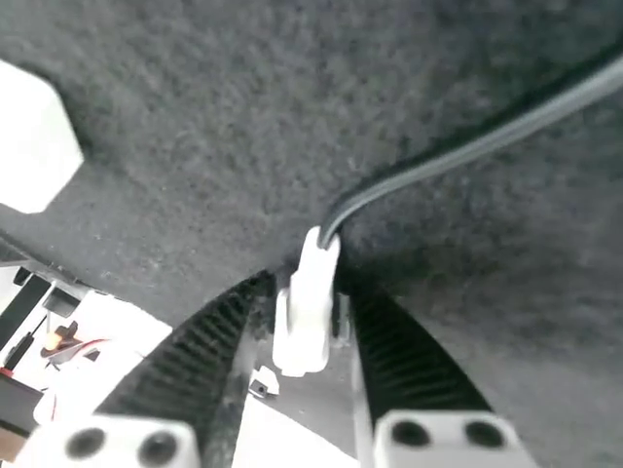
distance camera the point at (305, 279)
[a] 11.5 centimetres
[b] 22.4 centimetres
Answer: a
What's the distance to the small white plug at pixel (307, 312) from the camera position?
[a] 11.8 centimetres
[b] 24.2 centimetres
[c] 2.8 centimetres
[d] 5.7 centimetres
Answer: a
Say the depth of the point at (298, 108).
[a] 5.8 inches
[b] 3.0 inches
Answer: b
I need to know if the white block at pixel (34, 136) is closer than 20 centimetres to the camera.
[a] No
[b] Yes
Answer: b
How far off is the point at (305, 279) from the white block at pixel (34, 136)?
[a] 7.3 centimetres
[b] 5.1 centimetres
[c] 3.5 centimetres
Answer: a
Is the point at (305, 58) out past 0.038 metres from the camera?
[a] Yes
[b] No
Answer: a
